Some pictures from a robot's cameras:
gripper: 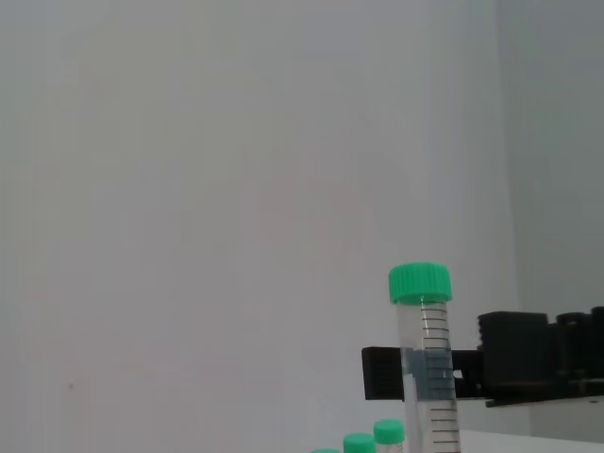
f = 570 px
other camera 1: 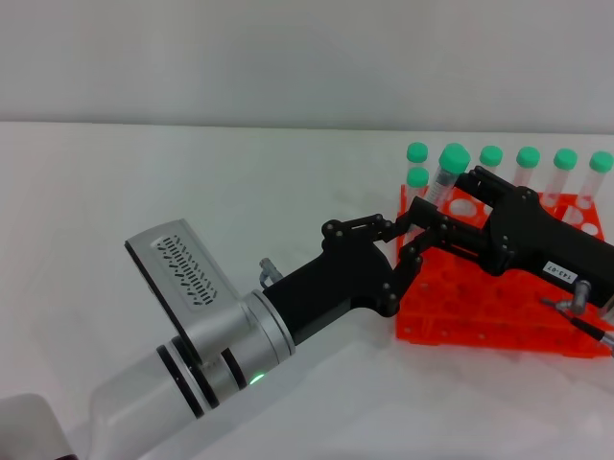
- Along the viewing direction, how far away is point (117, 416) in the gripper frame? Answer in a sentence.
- From the lens, point (117, 416) in the gripper frame is about 46.1 centimetres away.
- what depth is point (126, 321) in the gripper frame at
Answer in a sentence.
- The range from the camera to point (126, 321) in the gripper frame is 47.4 centimetres.
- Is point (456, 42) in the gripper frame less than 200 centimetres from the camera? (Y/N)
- Y
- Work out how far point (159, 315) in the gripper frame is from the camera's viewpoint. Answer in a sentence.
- Point (159, 315) in the gripper frame appears at a camera distance of 49.6 centimetres.
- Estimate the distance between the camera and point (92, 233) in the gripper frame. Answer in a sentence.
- Relative to the camera, point (92, 233) in the gripper frame sits at a depth of 45.9 centimetres.
